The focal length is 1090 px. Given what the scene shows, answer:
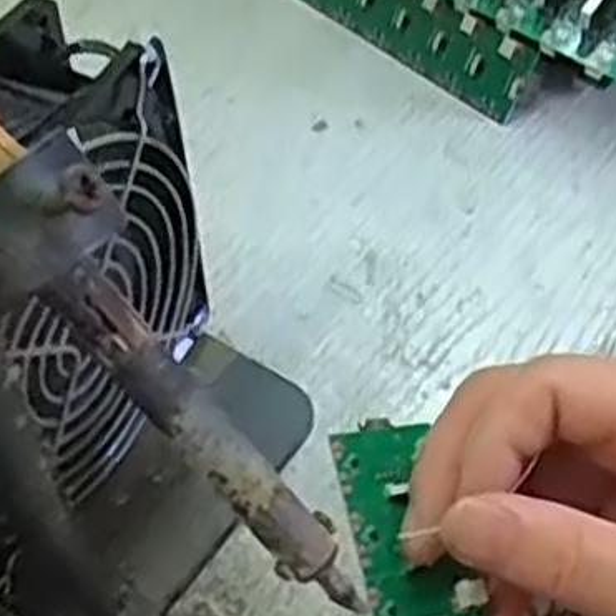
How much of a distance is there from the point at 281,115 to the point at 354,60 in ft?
0.15

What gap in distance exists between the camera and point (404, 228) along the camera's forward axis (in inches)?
15.69

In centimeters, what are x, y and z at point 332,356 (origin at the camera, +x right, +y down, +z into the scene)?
(0.8, 1.6, 36.5)

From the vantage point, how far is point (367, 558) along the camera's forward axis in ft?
0.89

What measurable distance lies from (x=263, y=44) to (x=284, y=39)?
0.038ft

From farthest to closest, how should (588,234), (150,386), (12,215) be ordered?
(588,234) → (150,386) → (12,215)

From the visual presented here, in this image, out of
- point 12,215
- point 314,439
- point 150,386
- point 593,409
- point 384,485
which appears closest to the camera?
point 12,215

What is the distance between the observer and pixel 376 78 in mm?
456

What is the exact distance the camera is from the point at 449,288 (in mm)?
382

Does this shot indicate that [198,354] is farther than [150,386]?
Yes

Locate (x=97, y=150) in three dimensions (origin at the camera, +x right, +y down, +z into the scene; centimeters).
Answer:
(-5.3, -4.0, 28.4)

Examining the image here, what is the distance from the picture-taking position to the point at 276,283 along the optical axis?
0.38 meters

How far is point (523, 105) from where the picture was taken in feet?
1.43

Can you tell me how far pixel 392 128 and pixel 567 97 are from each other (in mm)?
71

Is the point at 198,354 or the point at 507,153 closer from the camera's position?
the point at 198,354

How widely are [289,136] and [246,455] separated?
0.23 metres

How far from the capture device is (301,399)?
35.5 centimetres

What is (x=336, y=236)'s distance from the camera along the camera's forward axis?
1.307 ft

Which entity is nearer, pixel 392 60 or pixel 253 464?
pixel 253 464

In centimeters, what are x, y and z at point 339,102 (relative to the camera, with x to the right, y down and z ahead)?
(1.3, -8.2, 44.2)

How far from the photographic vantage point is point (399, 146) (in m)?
0.43

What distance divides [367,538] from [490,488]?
0.119 ft

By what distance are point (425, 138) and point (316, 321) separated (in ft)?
0.33
